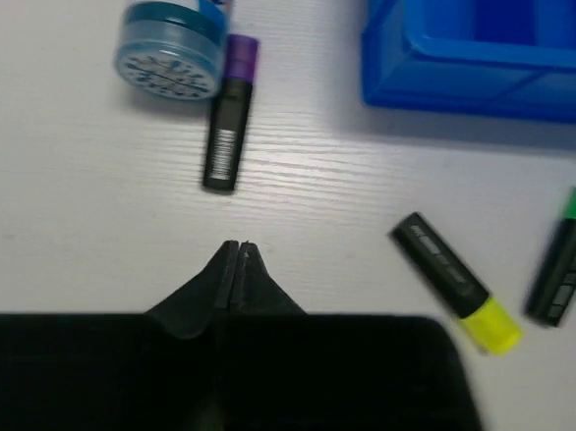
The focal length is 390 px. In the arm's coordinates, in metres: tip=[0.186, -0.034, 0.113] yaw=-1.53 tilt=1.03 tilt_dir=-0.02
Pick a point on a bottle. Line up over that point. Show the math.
Bottle: pixel (175, 26)
Where the gripper would land: (229, 255)
Offset right in the image ≈ -0.033 m
Offset up in the image ≈ 0.119 m
Image right, in the arm's axes = (cos(yaw), sin(yaw)) = (cos(-1.53), sin(-1.53)) = (0.041, -0.999)
Image up, in the arm's axes = (-sin(yaw), cos(yaw)) = (0.999, 0.041)
Move = offset right × image right + offset up × image up = -0.033 × (0.041, -0.999) + 0.119 × (0.999, 0.041) = (0.118, 0.038) m
New position = tip + move = (0.186, -0.034) + (0.118, 0.038) = (0.304, 0.004) m
Distance to move = √(0.118² + 0.038²) = 0.124 m
Lined up before moving (within 0.02 m)? 0.124 ≥ 0.02, so no
